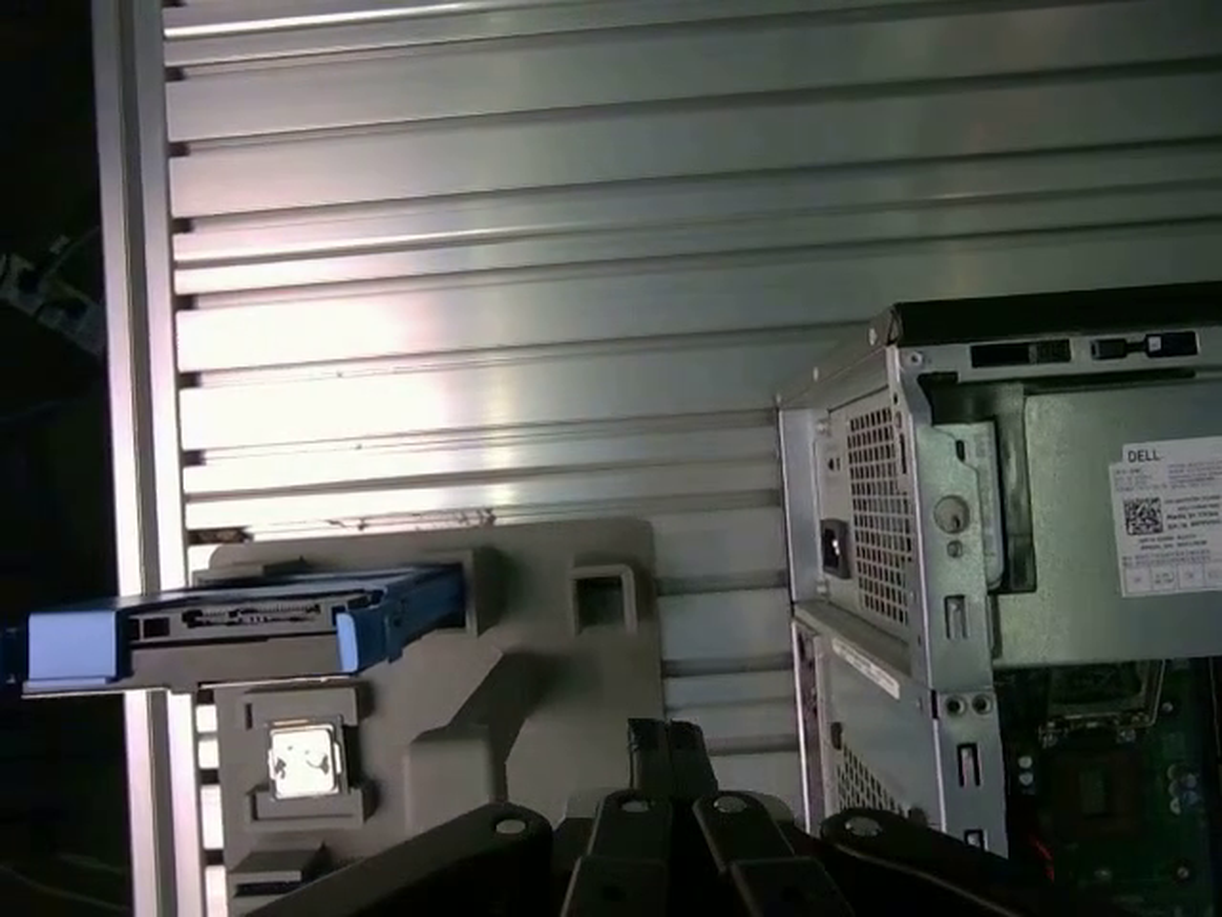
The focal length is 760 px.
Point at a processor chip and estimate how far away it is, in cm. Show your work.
Position in the image: (302, 749)
Edges: (268, 760), (340, 760)
Size in pixels = 340 - 268 = 72 px
True size: about 3.4 cm
Depth = focal length * true size / size in pixels = 760 * 3.4 / 72 = 35.9 cm
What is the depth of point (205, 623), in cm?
22.0
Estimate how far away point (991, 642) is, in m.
0.20
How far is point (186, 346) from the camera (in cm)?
38.2
